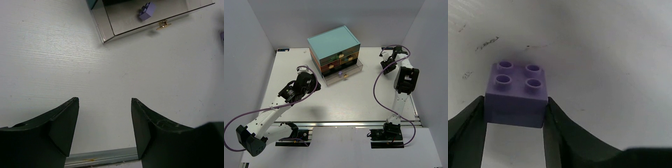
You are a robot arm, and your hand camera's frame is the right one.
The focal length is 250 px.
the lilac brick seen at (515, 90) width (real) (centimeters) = 3.1
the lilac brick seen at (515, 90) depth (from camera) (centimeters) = 12.6
